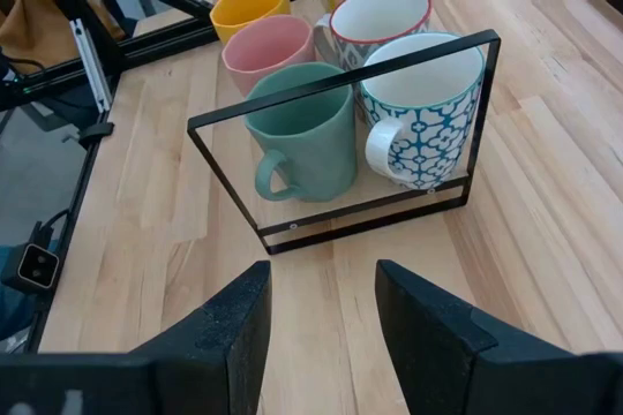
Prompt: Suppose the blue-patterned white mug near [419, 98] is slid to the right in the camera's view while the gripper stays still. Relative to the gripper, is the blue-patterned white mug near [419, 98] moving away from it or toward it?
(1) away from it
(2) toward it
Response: (1)

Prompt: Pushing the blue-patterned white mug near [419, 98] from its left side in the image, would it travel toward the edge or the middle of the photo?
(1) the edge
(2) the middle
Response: (1)

